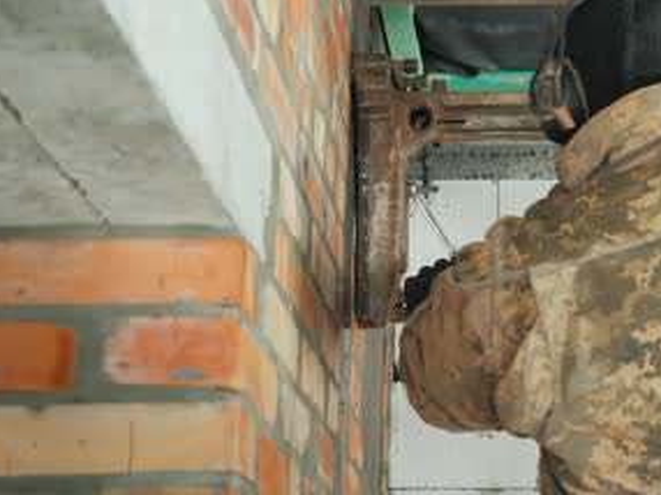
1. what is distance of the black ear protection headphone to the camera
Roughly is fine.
approximately 2.1 metres
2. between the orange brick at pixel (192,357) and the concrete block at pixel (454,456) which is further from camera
the concrete block
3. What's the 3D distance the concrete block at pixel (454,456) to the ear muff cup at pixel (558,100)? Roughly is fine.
approximately 1.2 metres
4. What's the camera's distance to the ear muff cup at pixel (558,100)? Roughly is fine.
approximately 2.1 metres
